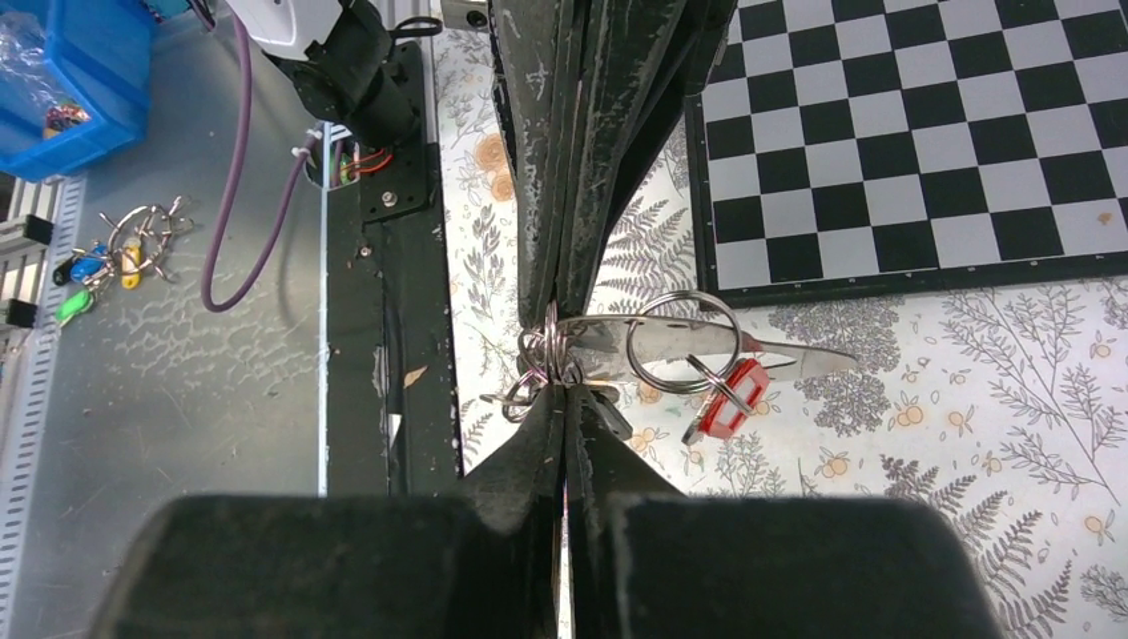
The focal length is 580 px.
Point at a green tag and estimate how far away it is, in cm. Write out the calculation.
Location: (80, 302)
Endpoints: (57, 321), (91, 294)
Size in the image = √((91 − 57)² + (321 − 294)²) = 43 px
Actual size ≈ 4.9 cm
Distance from the camera = focal length × actual size / size in the image = 580 × 4.9 / 43 = 66.1 cm
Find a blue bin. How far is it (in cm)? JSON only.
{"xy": [100, 29], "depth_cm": 65.2}
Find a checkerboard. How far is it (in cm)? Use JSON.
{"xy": [910, 123], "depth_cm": 41.3}
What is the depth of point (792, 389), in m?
0.404
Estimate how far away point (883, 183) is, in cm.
40.6
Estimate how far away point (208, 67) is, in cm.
68.4
